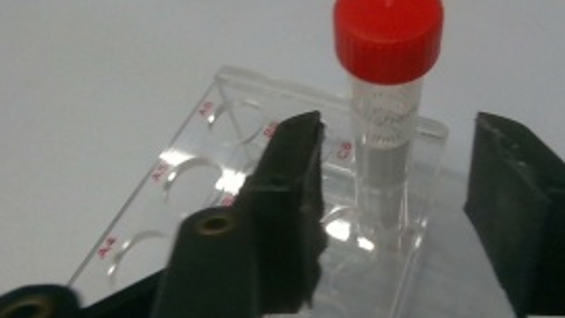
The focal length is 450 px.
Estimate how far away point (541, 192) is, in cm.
7.1
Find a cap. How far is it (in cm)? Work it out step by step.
Position in the image: (387, 5)
Edges: (335, 29), (441, 29)
Span in the image = 441 - 335 = 106 px
Real span ≈ 1.9 cm
Distance from the camera = focal length · real span / span in the image = 450 · 1.9 / 106 = 8.1 cm
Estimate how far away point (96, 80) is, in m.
0.251
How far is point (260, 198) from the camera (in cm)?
7.5
